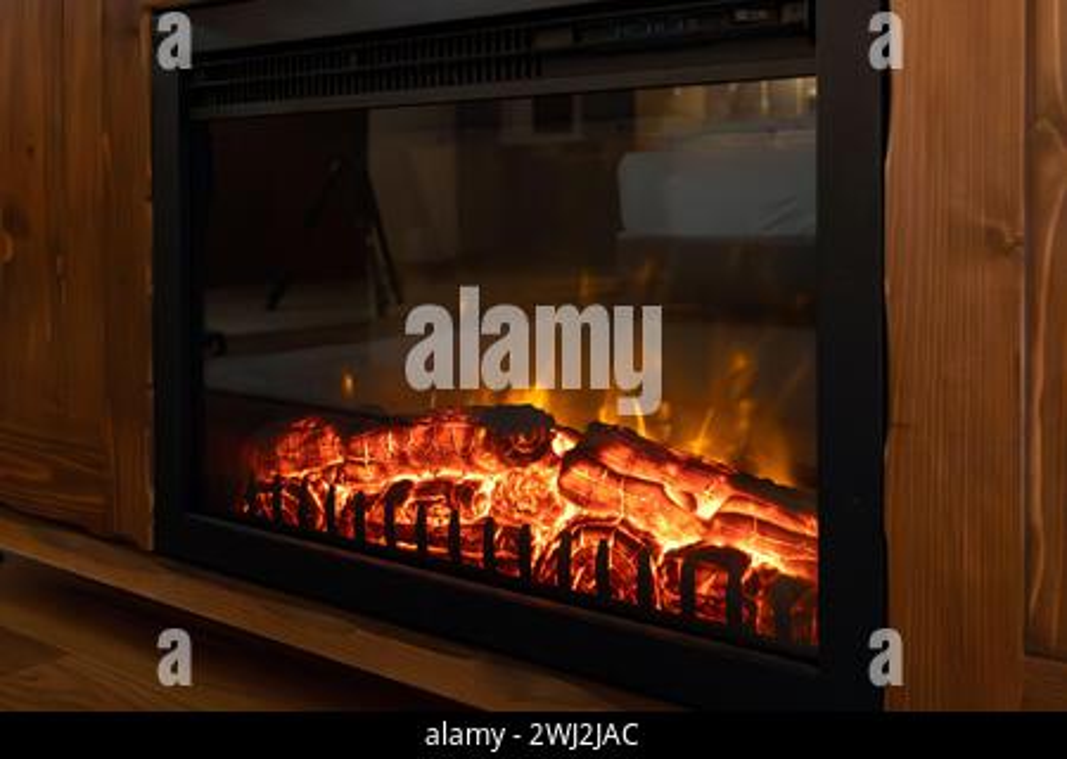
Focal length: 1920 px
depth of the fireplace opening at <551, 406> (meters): 1.45
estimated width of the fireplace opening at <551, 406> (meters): 0.47
